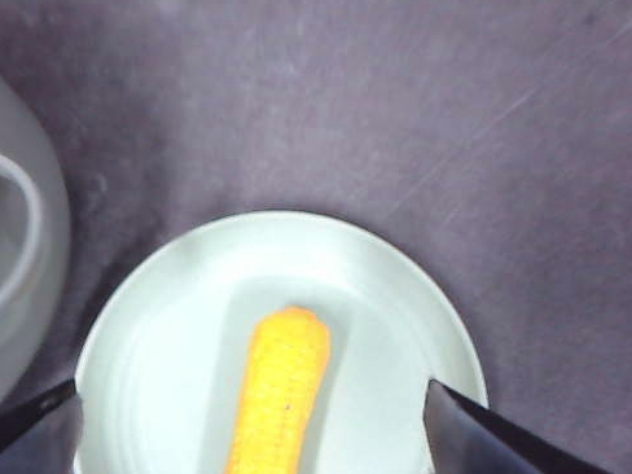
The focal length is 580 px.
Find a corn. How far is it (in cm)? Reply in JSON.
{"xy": [270, 453], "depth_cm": 26.3}
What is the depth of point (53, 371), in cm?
32.4
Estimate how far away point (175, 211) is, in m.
0.34
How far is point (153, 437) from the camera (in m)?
0.31
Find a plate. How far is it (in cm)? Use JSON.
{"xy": [154, 363], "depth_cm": 31.4}
